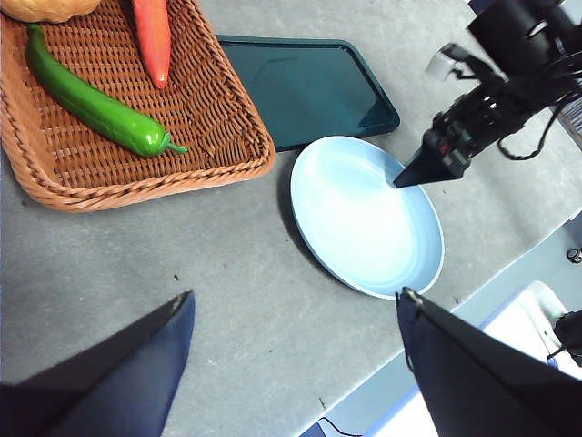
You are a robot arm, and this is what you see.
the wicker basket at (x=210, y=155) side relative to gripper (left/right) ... Left
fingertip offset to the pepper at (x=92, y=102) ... Left by 6.4 inches, up by 1.7 inches, forward by 8.8 inches
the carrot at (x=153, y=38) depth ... 15.5 inches
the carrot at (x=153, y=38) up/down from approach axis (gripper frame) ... Up by 3.7 inches
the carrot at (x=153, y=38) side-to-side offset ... Left by 5.4 inches
